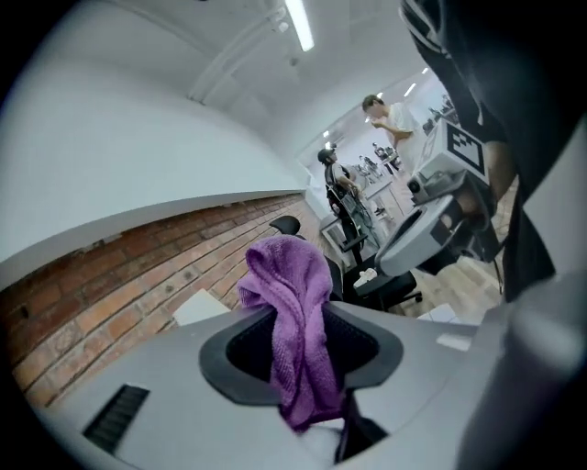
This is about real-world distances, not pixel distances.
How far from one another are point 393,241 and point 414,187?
76 mm

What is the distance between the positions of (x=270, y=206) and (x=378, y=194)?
1418 mm

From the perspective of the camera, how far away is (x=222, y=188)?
2.063ft

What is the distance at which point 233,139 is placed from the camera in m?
1.129

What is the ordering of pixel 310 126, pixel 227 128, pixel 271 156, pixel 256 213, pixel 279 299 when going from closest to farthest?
1. pixel 279 299
2. pixel 256 213
3. pixel 227 128
4. pixel 271 156
5. pixel 310 126

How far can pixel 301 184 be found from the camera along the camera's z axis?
99.29 inches

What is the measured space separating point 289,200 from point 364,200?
3.194 ft

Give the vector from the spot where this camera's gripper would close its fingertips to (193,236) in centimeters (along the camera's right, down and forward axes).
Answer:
(-44.6, -4.6, 40.7)

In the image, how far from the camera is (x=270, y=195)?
1.263 m

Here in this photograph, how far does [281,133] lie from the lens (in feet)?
7.913

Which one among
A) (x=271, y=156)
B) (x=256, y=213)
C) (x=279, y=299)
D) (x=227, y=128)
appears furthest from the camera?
(x=271, y=156)

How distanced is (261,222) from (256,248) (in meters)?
0.942

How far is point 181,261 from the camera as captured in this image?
42.1 cm

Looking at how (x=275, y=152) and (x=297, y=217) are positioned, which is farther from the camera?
(x=275, y=152)

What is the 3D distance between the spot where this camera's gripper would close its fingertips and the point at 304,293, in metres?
0.010

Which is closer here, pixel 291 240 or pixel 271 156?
pixel 291 240

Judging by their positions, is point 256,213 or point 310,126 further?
point 310,126

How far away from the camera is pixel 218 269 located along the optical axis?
53.6 cm

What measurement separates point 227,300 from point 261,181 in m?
0.929

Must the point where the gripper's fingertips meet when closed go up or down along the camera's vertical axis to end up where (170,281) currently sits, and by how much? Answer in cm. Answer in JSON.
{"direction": "down", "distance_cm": 10.2}

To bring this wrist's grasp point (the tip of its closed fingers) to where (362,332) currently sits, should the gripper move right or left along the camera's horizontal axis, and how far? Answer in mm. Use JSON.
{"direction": "right", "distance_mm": 29}

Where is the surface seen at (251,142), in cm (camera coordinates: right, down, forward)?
(-57.4, -119.4, 155.9)

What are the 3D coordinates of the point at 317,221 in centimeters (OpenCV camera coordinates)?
(39.1, -23.4, 246.0)

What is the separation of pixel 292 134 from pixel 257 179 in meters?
2.084

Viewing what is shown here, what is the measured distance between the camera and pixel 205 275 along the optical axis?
0.474 meters

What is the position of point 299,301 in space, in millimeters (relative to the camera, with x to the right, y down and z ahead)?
(3, 51, 99)

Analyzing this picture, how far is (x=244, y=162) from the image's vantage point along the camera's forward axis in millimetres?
1022
